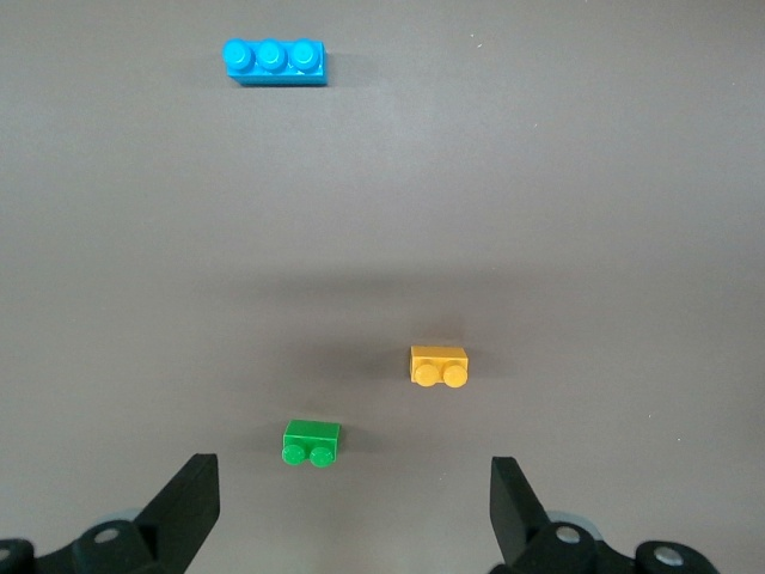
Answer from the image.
If y coordinates were measured upward from the bottom edge of the photo, which of the block @ (256,62) or the green two-stud brick @ (308,439) would have the smaller y?
Answer:
the green two-stud brick
If an object at the centre and the block @ (256,62) were listed from right to left, would the block @ (256,62) be listed after or before the centre object?
Answer:
after
Would a sideways shift to the camera's left take the gripper toward or away from the green two-stud brick @ (308,439)?
Answer:
toward
